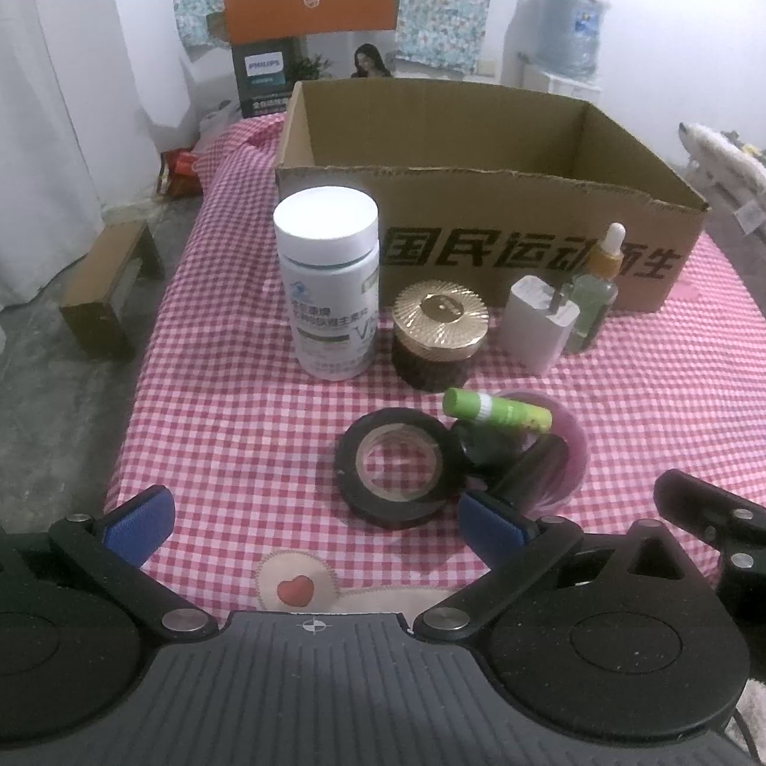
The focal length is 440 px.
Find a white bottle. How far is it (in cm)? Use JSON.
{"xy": [326, 227], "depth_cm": 19.1}
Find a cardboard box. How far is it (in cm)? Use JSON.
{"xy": [492, 184], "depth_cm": 21.4}
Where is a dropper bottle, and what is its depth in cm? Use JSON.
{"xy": [594, 293], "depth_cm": 22.9}
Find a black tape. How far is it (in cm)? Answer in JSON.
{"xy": [388, 511], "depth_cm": 20.6}
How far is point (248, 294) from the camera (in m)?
0.314
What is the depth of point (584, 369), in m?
0.259
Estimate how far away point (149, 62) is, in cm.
102.8
